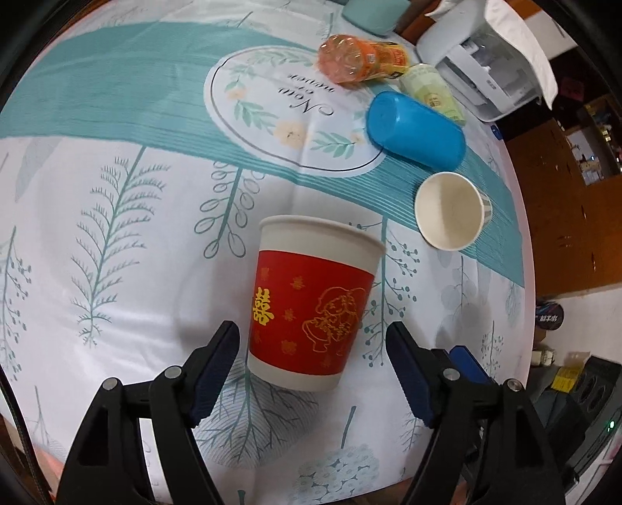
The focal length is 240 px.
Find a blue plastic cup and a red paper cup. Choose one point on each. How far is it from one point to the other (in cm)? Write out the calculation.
Blue plastic cup: at (402, 125), depth ≈ 17.6 cm
Red paper cup: at (316, 267), depth ≈ 9.9 cm
Gap across the image ≈ 14.9 cm
Depth gap = 17.6 − 9.9 = 7.7 cm
Straight-line distance = √(gap across the image² + depth gap²) = √(14.9² + 7.7²) = 16.8 cm
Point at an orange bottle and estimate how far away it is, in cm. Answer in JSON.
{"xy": [338, 60], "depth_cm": 18.6}
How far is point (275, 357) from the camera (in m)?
0.100
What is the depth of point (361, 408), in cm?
16.1
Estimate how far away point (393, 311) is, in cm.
18.8
